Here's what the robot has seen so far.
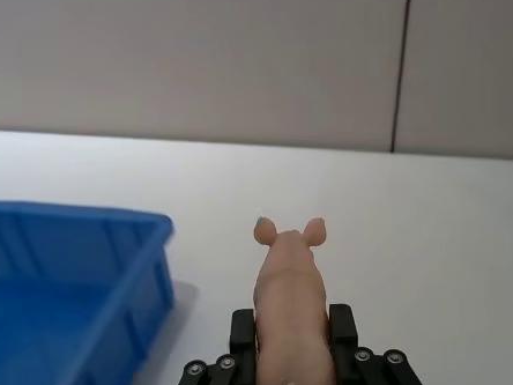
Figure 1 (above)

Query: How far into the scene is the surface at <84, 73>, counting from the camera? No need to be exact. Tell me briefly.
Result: Around 569 millimetres.
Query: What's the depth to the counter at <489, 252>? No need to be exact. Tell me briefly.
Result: About 377 millimetres.
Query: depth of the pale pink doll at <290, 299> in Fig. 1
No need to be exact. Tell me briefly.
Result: 163 millimetres from the camera.
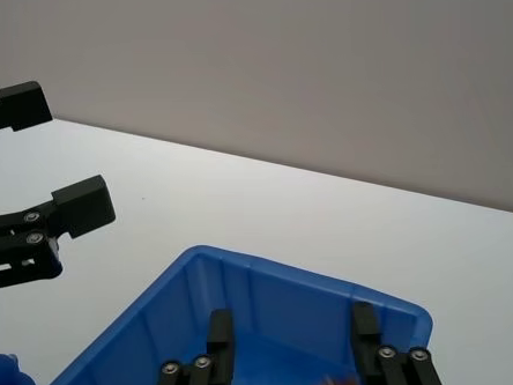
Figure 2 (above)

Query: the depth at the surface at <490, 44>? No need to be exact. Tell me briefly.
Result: Close to 408 millimetres.
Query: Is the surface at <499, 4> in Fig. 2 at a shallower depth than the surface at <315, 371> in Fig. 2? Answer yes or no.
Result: no
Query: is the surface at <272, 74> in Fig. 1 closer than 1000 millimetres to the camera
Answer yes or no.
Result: yes
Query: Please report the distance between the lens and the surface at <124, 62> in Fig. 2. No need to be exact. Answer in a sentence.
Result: It's about 626 millimetres away.
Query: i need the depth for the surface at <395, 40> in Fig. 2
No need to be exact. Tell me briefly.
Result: Estimated at 449 millimetres.
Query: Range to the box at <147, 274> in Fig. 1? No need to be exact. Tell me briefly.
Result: Close to 290 millimetres.
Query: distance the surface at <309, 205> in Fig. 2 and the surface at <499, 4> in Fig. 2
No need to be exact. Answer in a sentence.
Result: I'd say 260 millimetres.
